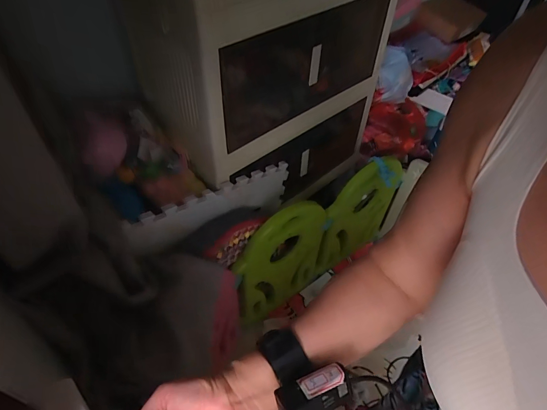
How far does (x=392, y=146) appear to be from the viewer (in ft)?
4.82

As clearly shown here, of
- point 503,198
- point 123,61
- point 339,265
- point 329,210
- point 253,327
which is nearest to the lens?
point 503,198

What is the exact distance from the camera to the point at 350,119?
1348mm

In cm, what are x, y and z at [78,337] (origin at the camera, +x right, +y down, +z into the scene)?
(-39.5, 27.0, 72.1)

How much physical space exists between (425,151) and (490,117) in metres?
1.68

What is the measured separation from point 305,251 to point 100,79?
0.89m

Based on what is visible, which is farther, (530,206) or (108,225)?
(108,225)

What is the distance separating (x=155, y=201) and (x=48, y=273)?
0.34 m

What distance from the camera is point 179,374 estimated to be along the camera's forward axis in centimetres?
83.2

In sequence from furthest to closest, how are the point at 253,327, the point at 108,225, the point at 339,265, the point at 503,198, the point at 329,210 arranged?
the point at 339,265
the point at 253,327
the point at 329,210
the point at 108,225
the point at 503,198

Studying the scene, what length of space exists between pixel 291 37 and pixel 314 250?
2.467 ft

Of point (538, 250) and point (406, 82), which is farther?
point (406, 82)

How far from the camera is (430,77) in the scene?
69.45 inches

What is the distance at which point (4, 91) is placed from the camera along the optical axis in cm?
44.1

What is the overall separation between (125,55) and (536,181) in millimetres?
1058

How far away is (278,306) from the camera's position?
1461mm

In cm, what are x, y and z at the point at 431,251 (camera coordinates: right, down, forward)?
(14.2, 4.1, 31.7)

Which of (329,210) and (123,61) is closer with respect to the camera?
(123,61)

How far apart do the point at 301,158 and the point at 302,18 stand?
0.47 metres

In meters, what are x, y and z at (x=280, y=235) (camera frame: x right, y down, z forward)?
(0.020, 0.093, 1.081)

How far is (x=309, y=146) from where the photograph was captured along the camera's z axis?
1231 mm

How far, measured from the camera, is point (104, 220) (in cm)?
71.0

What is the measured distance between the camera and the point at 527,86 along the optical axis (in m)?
0.21
